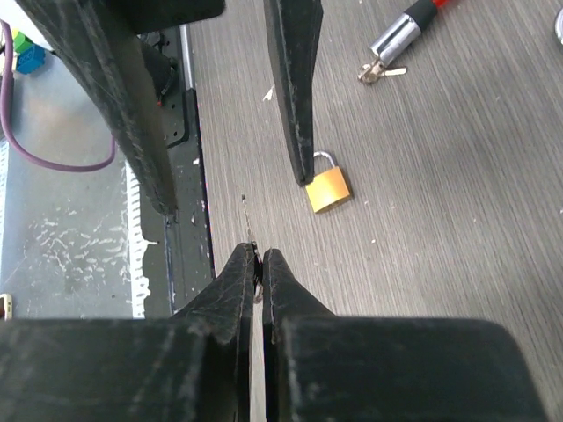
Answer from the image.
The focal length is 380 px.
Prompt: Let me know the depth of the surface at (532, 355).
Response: ~10.1 in.

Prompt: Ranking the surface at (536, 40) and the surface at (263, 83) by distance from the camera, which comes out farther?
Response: The surface at (263, 83).

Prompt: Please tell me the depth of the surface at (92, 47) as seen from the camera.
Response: ~4.0 in.

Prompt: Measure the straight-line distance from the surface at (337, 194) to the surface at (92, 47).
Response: ~10.1 in.

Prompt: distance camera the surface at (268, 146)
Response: ~15.8 in.

